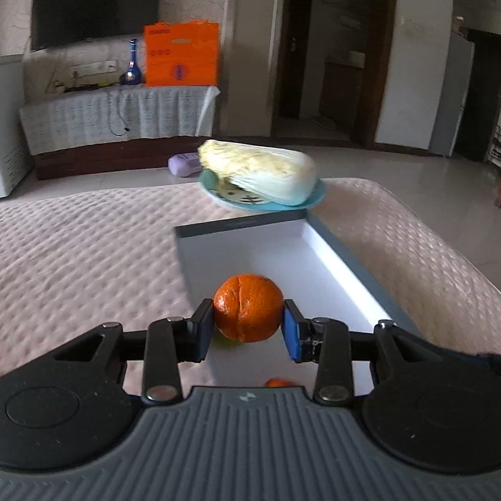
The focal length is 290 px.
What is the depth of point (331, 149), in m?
2.408
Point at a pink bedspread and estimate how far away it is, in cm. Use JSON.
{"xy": [54, 247], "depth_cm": 33.6}
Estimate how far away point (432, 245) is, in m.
0.404
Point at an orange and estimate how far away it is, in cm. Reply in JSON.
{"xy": [248, 308], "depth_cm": 13.4}
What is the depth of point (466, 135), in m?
2.771
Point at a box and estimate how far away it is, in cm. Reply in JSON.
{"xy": [301, 273], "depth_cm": 33.6}
